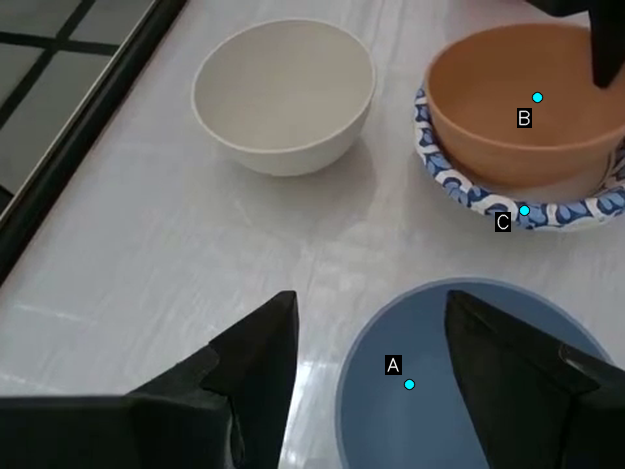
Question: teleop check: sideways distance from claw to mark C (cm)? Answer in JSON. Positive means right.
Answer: {"right_cm": 11.6}

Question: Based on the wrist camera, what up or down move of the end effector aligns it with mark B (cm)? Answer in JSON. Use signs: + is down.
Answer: {"down_cm": -4.7}

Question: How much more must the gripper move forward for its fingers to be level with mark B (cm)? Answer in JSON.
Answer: {"result_cm": 27.5}

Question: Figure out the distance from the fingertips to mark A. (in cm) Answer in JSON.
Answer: {"result_cm": 17.9}

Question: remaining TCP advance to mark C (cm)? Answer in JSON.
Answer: {"result_cm": 17.1}

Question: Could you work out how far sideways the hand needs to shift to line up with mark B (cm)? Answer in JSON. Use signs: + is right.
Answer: {"right_cm": 16.1}

